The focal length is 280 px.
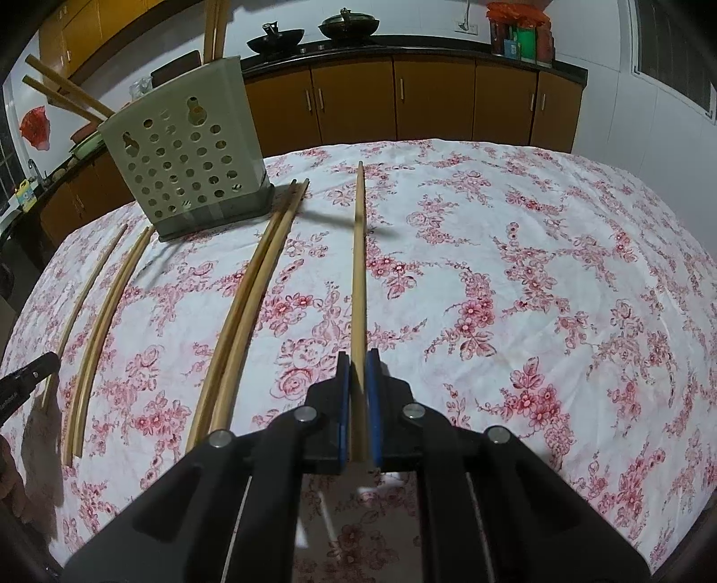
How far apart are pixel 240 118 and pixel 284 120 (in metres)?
1.217

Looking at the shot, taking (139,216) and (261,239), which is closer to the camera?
(261,239)

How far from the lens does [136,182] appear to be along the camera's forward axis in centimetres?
17.6

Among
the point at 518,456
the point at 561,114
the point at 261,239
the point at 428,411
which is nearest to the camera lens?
the point at 518,456

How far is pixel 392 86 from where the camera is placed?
1.021 m

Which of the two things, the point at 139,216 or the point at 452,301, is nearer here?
the point at 452,301

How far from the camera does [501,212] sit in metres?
0.207

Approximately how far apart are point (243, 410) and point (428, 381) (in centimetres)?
9.2

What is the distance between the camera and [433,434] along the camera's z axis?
6.8cm

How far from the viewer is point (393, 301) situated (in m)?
0.156

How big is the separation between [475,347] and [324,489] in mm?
100

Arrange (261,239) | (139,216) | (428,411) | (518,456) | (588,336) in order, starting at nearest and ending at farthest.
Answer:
(518,456) → (428,411) → (588,336) → (261,239) → (139,216)

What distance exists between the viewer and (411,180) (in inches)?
9.82

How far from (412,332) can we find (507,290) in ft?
0.224

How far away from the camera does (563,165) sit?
283 mm

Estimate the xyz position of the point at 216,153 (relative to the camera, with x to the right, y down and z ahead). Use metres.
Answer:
(-0.112, -0.111, 0.179)

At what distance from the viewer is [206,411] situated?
0.118 meters

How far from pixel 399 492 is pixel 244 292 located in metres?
0.143

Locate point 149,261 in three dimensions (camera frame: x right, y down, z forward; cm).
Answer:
(-20.3, -3.1, 21.3)

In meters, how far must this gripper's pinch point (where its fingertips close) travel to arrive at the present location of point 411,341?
0.031

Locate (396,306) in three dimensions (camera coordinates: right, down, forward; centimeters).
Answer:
(2.2, 0.8, 15.3)

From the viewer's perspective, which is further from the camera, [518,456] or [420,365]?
[420,365]

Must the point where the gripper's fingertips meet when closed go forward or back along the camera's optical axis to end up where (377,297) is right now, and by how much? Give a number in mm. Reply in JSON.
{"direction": "forward", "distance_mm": 30}

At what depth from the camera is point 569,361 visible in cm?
11.5

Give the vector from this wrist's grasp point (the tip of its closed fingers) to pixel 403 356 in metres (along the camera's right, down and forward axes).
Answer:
(0.023, -0.005, 0.004)

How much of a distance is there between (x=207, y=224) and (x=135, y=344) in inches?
5.13

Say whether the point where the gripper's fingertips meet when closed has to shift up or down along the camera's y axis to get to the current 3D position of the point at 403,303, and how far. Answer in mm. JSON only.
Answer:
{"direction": "up", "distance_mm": 30}
